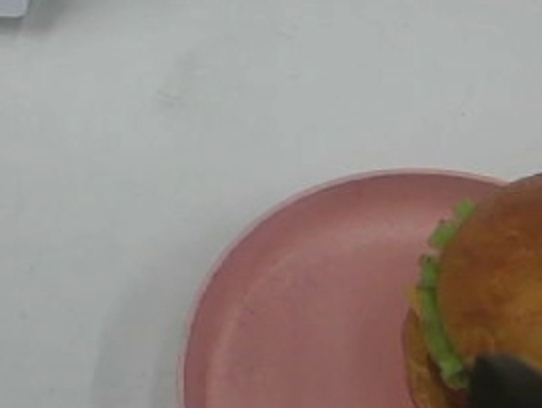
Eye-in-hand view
1. How far apart are point x=449, y=165 and point x=219, y=111 in real space, point to point?
A. 5.3 cm
B. 11.5 cm
C. 25.0 cm
B
2. What's the camera's distance to point x=337, y=357?
A. 224.1 cm
B. 71.3 cm
C. 126.4 cm
D. 40.2 cm
D
3. Between point x=189, y=151 and point x=257, y=301, which is at greater depth?
A. point x=257, y=301
B. point x=189, y=151
B
4. Give me the range from the camera to point x=435, y=123.
A. 29.7 cm
B. 50.1 cm
C. 17.6 cm
B
